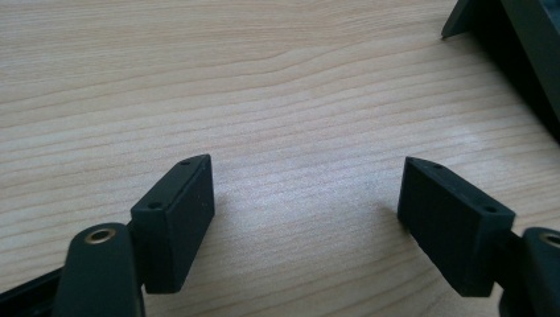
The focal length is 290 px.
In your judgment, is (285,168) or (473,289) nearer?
(473,289)

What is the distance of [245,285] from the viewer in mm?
96

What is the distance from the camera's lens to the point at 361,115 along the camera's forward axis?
5.12 inches

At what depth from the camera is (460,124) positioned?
12.8 centimetres

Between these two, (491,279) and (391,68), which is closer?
(491,279)

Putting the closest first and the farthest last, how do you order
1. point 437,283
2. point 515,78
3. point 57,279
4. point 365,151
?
point 57,279
point 437,283
point 365,151
point 515,78

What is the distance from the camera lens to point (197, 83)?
0.452ft

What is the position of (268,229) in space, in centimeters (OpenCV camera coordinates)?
(-0.4, 2.6, 10.5)

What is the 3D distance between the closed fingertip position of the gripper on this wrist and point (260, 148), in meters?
0.023

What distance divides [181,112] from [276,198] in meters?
0.059

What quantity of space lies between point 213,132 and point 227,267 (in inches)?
2.22

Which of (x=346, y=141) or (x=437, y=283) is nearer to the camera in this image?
(x=437, y=283)

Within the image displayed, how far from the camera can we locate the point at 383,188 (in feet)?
0.371

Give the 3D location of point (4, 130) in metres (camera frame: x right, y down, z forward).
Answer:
(-0.119, -0.012, 0.123)

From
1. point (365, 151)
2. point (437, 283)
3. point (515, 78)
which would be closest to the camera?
point (437, 283)

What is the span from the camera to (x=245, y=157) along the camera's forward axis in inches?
4.68

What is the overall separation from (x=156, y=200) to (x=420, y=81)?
5.18 inches

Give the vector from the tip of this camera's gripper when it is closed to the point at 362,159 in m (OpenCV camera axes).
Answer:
(0.025, -0.007, 0.006)

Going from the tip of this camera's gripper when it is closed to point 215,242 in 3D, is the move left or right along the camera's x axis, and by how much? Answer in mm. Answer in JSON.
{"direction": "left", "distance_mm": 33}

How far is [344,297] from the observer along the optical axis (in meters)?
0.094

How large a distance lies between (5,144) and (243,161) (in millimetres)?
100

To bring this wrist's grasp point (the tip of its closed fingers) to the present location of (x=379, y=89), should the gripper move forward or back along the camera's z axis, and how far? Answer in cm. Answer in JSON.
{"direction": "forward", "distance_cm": 2.4}

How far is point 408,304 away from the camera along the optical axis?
0.306 feet

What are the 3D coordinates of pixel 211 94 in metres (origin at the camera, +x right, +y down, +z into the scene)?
(-0.032, -0.030, 0.135)

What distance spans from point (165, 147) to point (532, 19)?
15.8cm

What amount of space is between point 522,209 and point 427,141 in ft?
0.139

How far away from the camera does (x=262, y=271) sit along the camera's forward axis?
9.8 cm
